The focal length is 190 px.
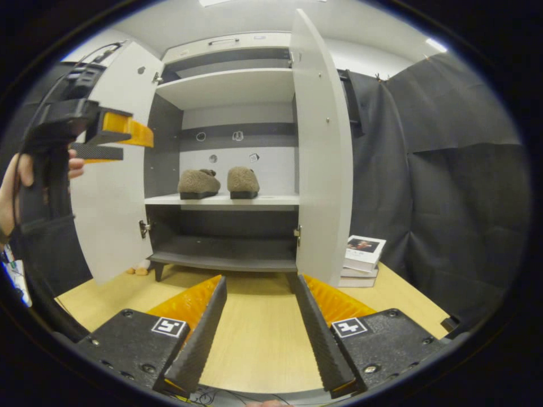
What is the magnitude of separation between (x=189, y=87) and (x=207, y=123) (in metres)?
0.23

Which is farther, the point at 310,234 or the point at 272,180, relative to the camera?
the point at 272,180

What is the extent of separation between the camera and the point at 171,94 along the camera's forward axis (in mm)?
468

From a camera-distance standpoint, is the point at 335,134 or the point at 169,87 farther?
the point at 169,87

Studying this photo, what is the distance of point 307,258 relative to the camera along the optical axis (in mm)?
353

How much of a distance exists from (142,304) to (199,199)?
1.348ft

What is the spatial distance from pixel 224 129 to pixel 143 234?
54.9 centimetres

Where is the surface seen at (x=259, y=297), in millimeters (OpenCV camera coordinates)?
(-31, 321, 480)

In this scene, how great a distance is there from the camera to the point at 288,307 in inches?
16.86

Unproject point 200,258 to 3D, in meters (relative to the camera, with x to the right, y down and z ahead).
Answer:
(-0.211, 0.185, 0.490)

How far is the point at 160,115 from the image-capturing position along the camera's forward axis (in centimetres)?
49.0

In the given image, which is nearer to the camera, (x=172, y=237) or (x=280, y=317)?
(x=280, y=317)

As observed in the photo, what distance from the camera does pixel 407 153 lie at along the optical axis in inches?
33.57

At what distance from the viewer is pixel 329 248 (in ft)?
0.77

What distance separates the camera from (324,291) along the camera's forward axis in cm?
11.1

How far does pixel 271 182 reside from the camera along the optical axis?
71.2 centimetres

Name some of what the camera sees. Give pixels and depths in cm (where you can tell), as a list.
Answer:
- wooden floor (259, 344): 28.4 cm
- cabinet (228, 43)

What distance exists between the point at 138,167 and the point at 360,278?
0.83 meters
